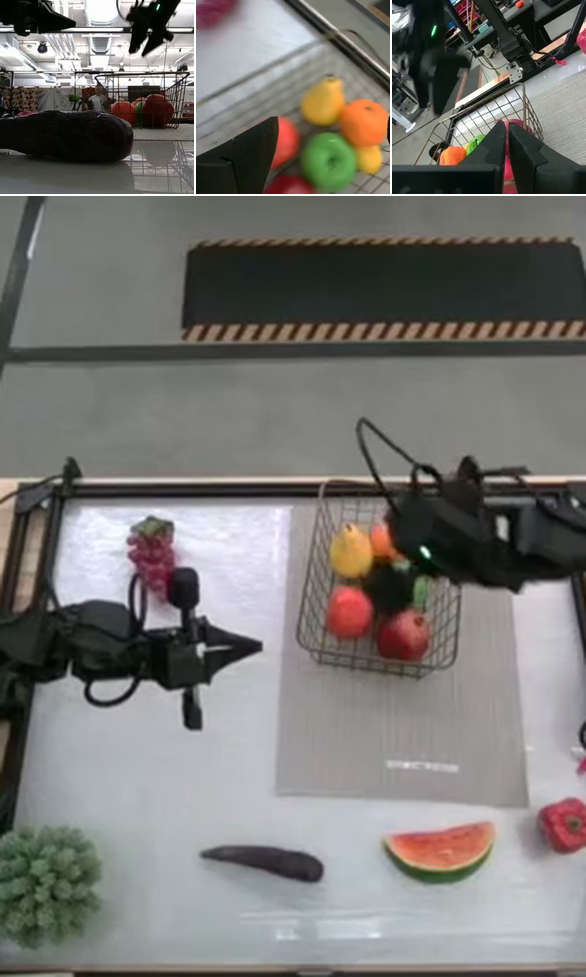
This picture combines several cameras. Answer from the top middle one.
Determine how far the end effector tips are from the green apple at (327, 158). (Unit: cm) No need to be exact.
14 cm.

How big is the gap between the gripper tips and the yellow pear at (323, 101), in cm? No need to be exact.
15 cm.

